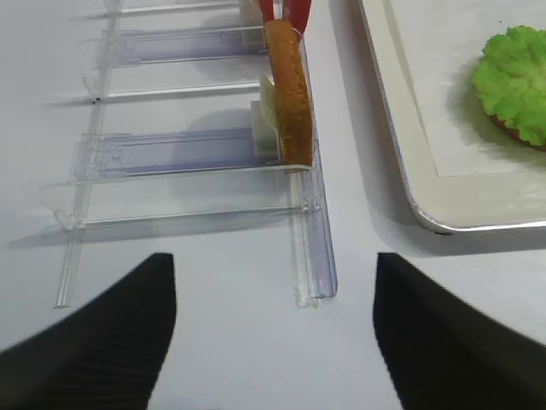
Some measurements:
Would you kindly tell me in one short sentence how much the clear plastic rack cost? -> I'm sorry, but the price of the rack can't be told from a photo.
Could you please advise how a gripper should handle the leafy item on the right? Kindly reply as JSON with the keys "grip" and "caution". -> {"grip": "light and gentle", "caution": "avoid crushing or tearing the soft, ruffled edges"}
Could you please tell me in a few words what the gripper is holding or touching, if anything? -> Nothing; its fingers look empty.
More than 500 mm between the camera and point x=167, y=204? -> no
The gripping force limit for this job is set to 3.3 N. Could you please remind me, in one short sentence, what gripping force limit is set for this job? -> The gripping force limit for this job is 3.3 N.
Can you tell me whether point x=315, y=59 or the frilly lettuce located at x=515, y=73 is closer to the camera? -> frilly lettuce located at x=515, y=73
